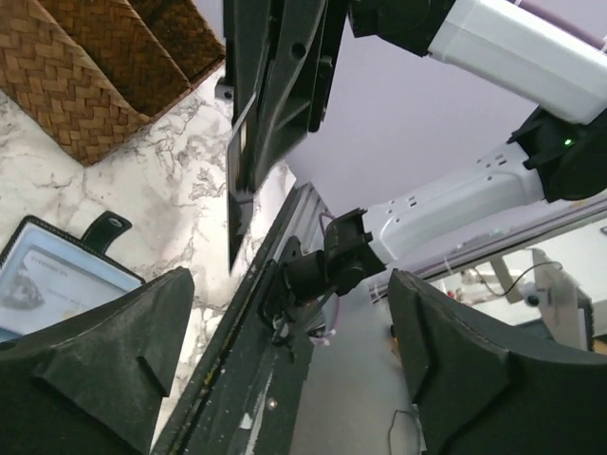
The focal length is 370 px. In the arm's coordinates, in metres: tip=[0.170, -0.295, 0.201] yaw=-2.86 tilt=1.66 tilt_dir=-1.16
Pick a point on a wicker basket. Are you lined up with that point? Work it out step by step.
Wicker basket: pixel (85, 66)
Spot straight below the gripper: (30, 398)
Offset right in the image ~ -0.107 m (measured in the arm's xy plane; from this camera angle, the point appears right of the landing spot)
Offset up in the image ~ 0.179 m
Image right, in the arm's axes = (cos(yaw), sin(yaw)) = (cos(-2.86), sin(-2.86)) = (-0.961, -0.278)
Image up, in the arm's axes = (-sin(yaw), cos(yaw)) = (0.278, -0.961)
Move = offset right * image right + offset up * image up = -0.107 * (-0.961, -0.278) + 0.179 * (0.278, -0.961) = (0.153, -0.142) m
Target = tip + move = (0.170, -0.295) + (0.153, -0.142) = (0.323, -0.437) m
Length of the move = sqrt(0.153**2 + (-0.142)**2) = 0.209 m
Lined up (within 0.02 m)? 0.209 >= 0.02, so no
